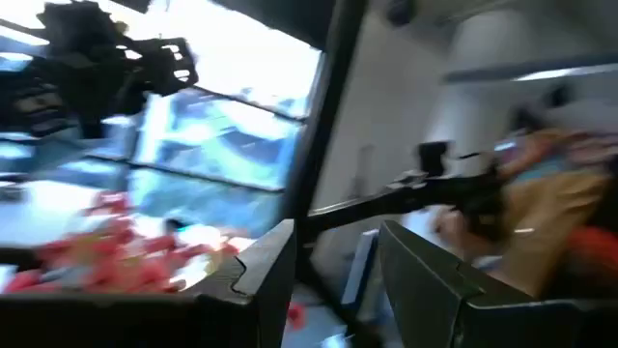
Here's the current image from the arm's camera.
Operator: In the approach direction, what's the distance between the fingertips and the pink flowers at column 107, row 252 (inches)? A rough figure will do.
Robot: 6 inches ahead.
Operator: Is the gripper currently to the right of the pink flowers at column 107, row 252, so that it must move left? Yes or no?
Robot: Yes
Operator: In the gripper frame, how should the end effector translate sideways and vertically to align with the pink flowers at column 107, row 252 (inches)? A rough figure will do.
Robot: Go 8 inches left and 4 inches down.
